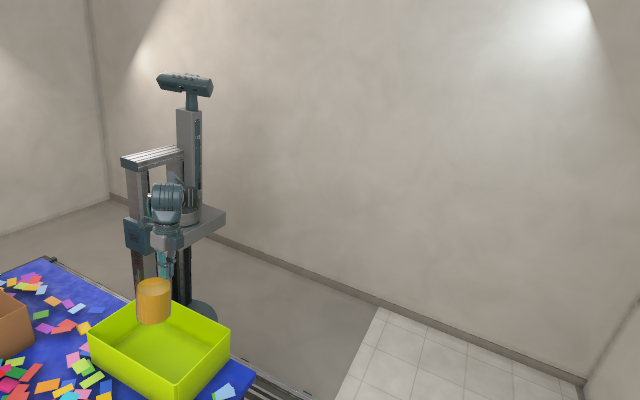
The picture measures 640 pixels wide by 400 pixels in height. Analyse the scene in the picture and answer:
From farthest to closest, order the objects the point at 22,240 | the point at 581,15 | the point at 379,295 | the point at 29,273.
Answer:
the point at 22,240, the point at 379,295, the point at 581,15, the point at 29,273

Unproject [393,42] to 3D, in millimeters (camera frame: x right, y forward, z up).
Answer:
(459, 2193, 983)

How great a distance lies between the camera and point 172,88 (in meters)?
1.682

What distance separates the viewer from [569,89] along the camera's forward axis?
6.236ft

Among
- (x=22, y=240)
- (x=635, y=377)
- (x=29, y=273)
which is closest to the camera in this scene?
(x=29, y=273)

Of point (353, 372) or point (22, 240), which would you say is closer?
point (353, 372)

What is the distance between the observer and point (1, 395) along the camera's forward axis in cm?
114.2

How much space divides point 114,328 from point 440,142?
6.597ft

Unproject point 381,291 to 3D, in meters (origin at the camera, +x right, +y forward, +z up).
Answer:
(0.495, 2.825, -0.736)

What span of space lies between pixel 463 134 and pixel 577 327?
57.57 inches

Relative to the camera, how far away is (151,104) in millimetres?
3219

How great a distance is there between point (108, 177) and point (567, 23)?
4168 mm

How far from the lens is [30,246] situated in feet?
9.795

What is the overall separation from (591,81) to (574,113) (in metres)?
0.171

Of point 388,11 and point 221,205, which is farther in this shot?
point 221,205

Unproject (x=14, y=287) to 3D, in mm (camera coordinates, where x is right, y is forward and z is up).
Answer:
(-1342, 1543, -384)

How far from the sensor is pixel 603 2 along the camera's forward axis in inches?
68.26

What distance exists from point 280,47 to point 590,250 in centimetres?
239.7

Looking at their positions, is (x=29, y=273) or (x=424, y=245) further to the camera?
(x=424, y=245)

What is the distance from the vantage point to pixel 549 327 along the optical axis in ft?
7.730

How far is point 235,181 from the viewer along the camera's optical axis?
3.095 meters

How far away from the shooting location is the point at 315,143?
8.682ft

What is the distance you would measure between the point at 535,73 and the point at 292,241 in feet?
6.864
